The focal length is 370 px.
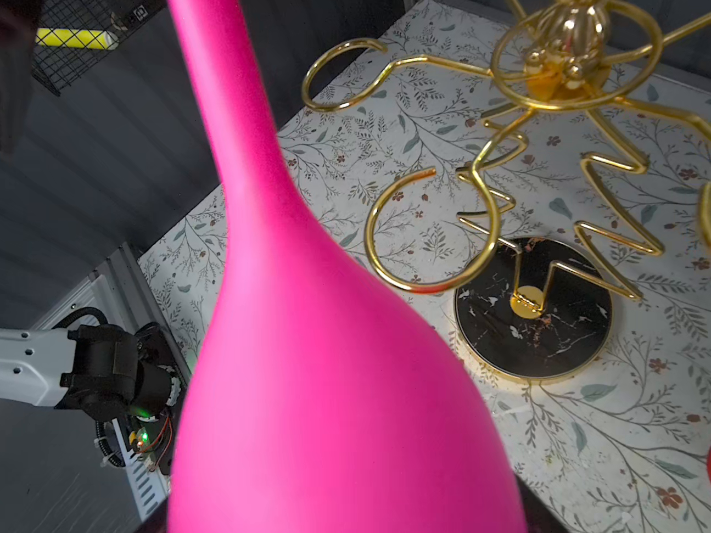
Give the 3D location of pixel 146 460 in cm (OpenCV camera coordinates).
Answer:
(-26.9, 23.4, 46.6)

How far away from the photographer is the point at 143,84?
0.570m

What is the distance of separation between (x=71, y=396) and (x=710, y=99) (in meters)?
0.787

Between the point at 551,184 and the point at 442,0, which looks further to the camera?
the point at 442,0

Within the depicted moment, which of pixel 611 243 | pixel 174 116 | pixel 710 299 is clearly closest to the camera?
pixel 710 299

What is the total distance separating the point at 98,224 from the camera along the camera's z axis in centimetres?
64.2

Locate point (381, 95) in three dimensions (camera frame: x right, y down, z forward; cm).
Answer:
(4.3, -27.2, 64.1)

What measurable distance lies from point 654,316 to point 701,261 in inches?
2.97

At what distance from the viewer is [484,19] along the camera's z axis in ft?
2.110

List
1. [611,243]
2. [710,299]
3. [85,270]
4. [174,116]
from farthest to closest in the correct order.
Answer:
[85,270] > [174,116] > [611,243] > [710,299]

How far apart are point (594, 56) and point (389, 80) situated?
54.5 cm

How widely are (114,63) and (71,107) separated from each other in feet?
0.279

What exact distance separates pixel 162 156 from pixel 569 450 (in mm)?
702

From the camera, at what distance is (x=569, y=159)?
476 mm

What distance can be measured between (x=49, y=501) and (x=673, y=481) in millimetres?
722

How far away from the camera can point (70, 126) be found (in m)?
0.541

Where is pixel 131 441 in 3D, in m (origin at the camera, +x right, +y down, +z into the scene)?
(-0.295, 0.216, 0.476)

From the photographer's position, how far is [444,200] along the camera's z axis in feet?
1.665

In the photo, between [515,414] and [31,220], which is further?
[31,220]

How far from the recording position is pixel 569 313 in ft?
1.232

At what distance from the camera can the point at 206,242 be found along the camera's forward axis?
0.616m

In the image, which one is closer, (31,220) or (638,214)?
(638,214)

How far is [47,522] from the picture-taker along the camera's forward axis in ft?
1.558
